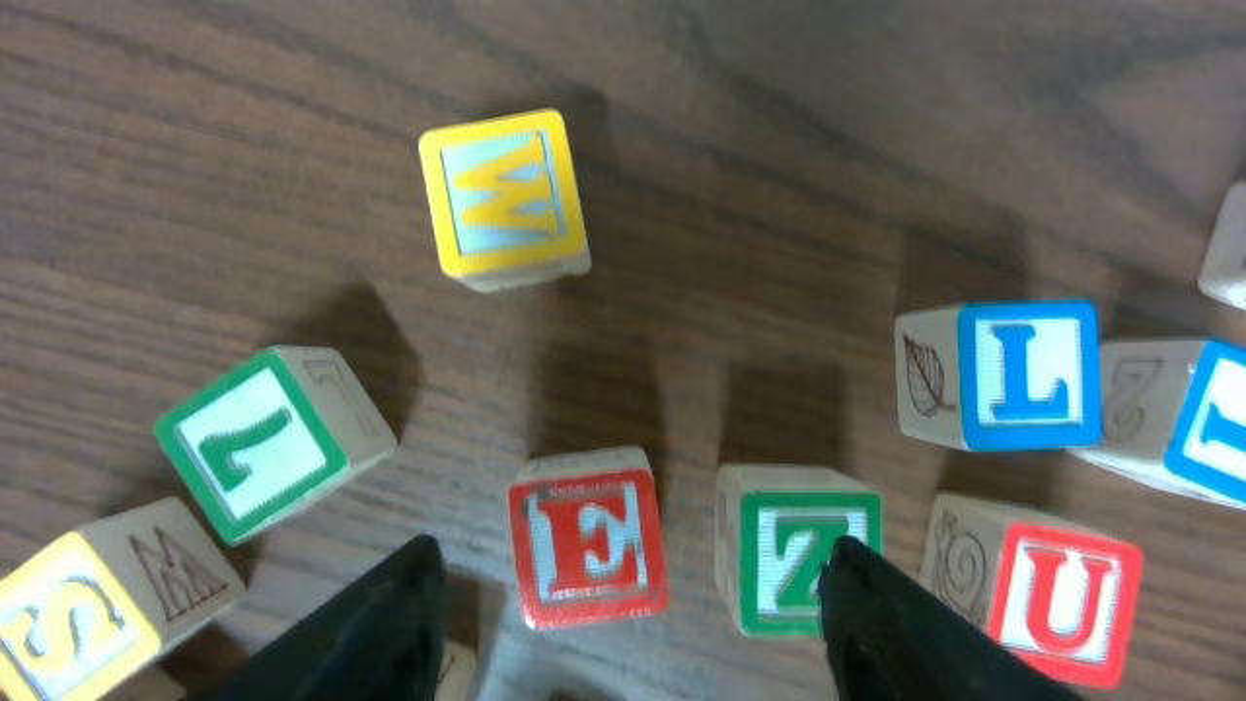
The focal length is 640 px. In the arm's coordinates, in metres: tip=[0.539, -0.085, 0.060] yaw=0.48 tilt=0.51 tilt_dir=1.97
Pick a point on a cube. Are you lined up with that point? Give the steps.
Cube: at (586, 524)
Spot straight below the gripper: (614, 526)
Offset right in the image ≈ -0.006 m
Offset up in the image ≈ 0.000 m
Image right, in the arm's axes = (cos(yaw), sin(yaw)) = (cos(0.48), sin(0.48)) = (0.887, 0.462)
Image up, in the arm's axes = (-sin(yaw), cos(yaw)) = (-0.462, 0.887)
Move = offset right × image right + offset up × image up = -0.006 × (0.887, 0.462) + 0.000 × (-0.462, 0.887) = (-0.005, -0.003) m
Goal = tip + move = (0.539, -0.085) + (-0.005, -0.003) = (0.534, -0.088) m
Distance to move = √((-0.005)² + (-0.003)²) = 0.006 m
Lined up (within 0.02 m)? 0.006 < 0.02, so yes
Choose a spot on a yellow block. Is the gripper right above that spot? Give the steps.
Yellow block: at (80, 639)
Spot straight below the gripper: (614, 526)
Offset right in the image ≈ -0.106 m
Offset up in the image ≈ -0.024 m
Image right, in the arm's axes = (cos(yaw), sin(yaw)) = (cos(0.48), sin(0.48)) = (0.887, 0.462)
Image up, in the arm's axes = (-sin(yaw), cos(yaw)) = (-0.462, 0.887)
Move = offset right × image right + offset up × image up = -0.106 × (0.887, 0.462) + (-0.024) × (-0.462, 0.887) = (-0.083, -0.070) m
Goal = tip + move = (0.539, -0.085) + (-0.083, -0.070) = (0.456, -0.155) m
Distance to move = √((-0.083)² + (-0.070)²) = 0.109 m
Lined up (within 0.02 m)? 0.109 ≥ 0.02, so no
